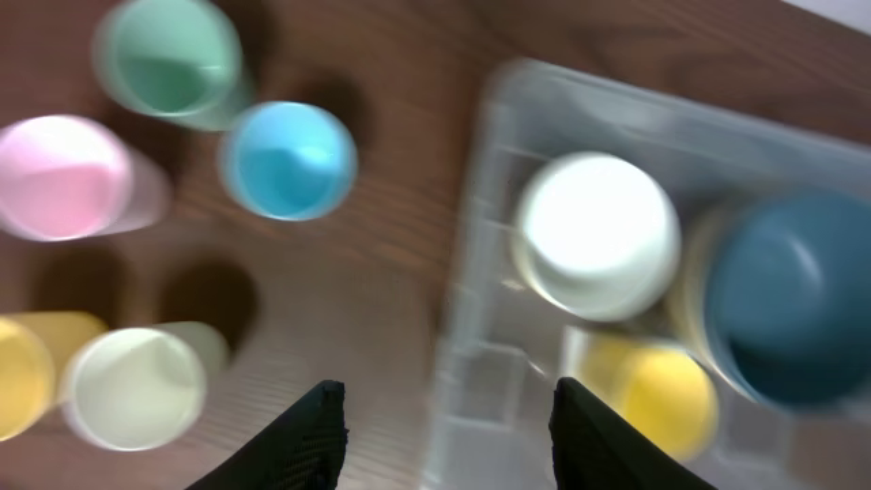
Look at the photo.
Q1. How far ahead of the fingertips, in the direction they point, is the white bowl @ [596, 233]? (Unit: centimeters) Digits only.
A1. 26.8

Q2. Tell me the along-axis distance from the gripper's tips to the yellow cup @ [44, 338]. (Unit: centimeters) Digits only.
A2. 14.9

Q3. How far is it, along the gripper's heading, from the fingertips to the blue bowl @ [787, 290]? (Unit: centimeters) Digits only.
A3. 26.3

